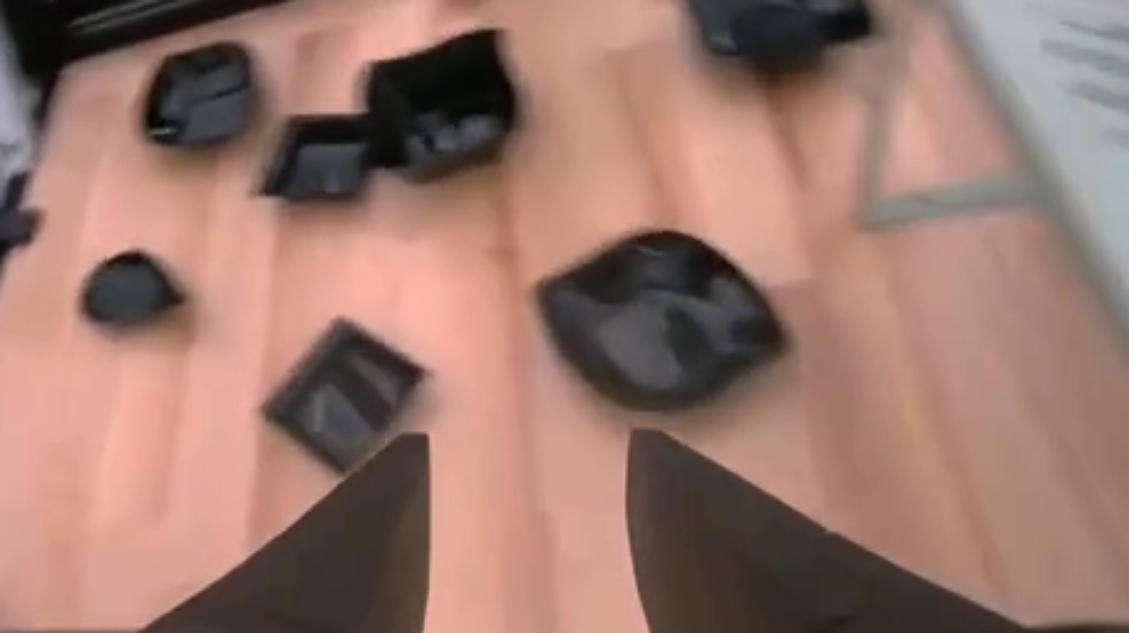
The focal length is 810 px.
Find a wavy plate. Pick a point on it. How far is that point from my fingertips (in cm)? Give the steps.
Where the fingertips would meet: pixel (535, 466), depth: about 10.9 cm
Wavy plate: pixel (656, 321), depth: about 34.4 cm
Forward = object depth - fingertip depth = 34.4 - 10.9 = 23.5 cm
Right of the fingertips: about 7.4 cm
Down from the fingertips: about -2.1 cm
Total distance = sqrt(forward^2 + right^2 + down^2) = sqrt(23.5^2 + 7.4^2 + (-2.1)^2) = 24.7 cm
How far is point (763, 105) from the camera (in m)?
0.41
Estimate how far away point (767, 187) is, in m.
0.39
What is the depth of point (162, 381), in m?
0.43
